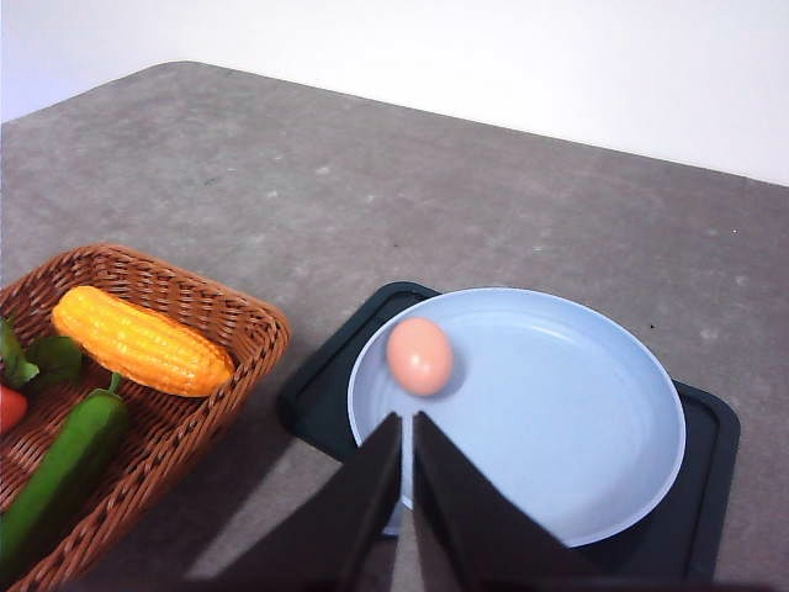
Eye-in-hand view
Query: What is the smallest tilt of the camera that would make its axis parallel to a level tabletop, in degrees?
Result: roughly 41°
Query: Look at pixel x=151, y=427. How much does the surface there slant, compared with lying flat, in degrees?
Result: roughly 4°
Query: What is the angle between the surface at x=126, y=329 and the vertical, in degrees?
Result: roughly 72°
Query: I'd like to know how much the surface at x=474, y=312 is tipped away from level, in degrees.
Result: roughly 40°
